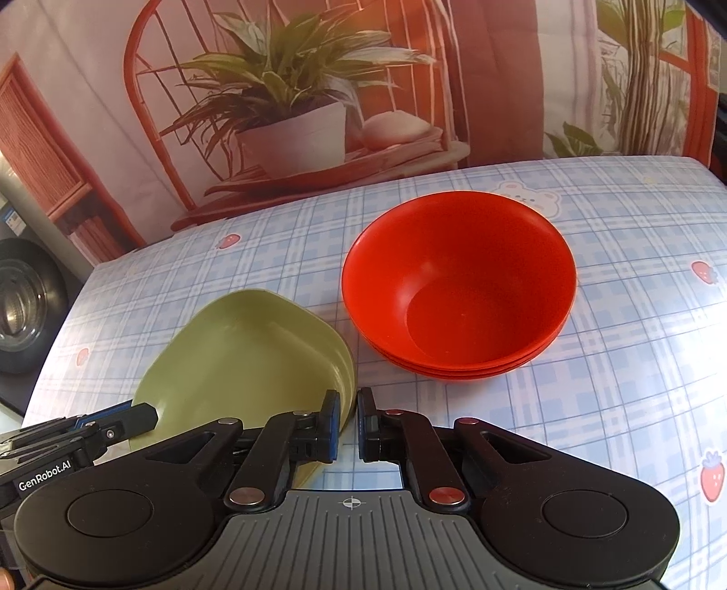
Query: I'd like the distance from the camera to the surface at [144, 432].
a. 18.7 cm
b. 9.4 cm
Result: a
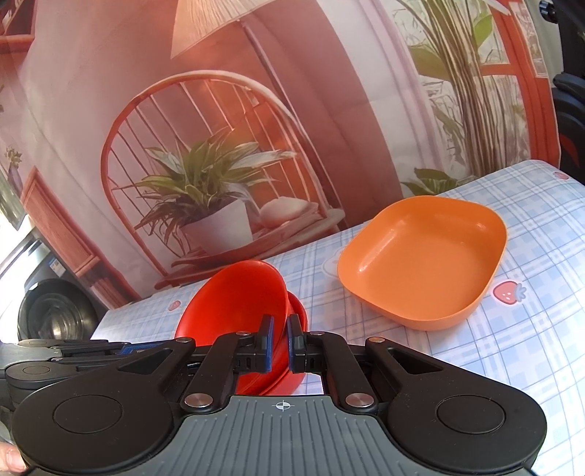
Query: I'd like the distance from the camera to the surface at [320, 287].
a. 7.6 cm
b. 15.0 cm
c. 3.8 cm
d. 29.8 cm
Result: d
